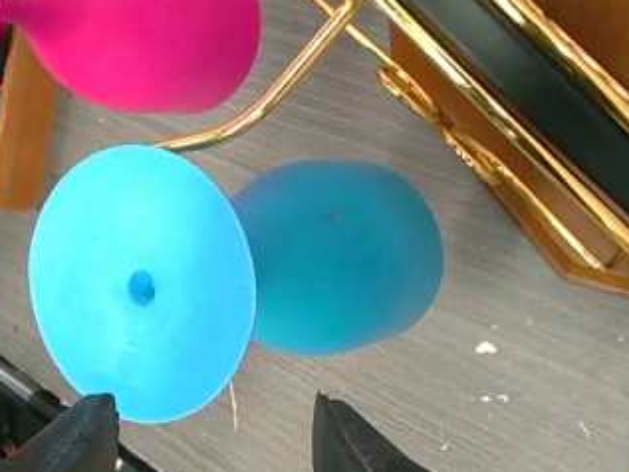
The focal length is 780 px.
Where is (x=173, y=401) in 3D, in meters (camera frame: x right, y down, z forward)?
(-0.038, 0.044, 0.203)

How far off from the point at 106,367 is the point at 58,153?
409 millimetres

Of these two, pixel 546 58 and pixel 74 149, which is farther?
pixel 74 149

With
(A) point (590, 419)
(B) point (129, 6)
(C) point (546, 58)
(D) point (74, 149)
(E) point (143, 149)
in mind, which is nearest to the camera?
(C) point (546, 58)

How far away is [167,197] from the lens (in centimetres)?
20.3

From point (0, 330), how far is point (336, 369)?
306mm

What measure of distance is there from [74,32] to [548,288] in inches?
10.61

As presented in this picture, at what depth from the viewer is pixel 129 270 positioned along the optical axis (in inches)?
8.32

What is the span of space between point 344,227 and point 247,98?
0.821 feet

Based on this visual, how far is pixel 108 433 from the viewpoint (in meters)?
0.131

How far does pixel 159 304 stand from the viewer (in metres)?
0.208

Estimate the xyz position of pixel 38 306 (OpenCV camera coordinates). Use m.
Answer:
(-0.081, 0.020, 0.221)

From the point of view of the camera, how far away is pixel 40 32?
0.302m

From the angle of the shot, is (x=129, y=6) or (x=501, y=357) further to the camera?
(x=501, y=357)

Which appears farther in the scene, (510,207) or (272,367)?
(272,367)

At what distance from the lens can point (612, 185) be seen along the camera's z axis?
0.516ft

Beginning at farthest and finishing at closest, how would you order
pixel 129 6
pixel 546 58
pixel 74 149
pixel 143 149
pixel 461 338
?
pixel 74 149 → pixel 461 338 → pixel 129 6 → pixel 143 149 → pixel 546 58

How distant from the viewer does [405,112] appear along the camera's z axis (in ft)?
1.514

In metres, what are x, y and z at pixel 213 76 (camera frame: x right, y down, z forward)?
(-0.045, -0.069, 0.347)

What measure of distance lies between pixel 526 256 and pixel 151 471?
0.304 m

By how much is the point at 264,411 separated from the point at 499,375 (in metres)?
0.154

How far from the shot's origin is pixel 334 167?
0.302 metres

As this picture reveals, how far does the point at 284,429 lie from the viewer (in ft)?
1.629
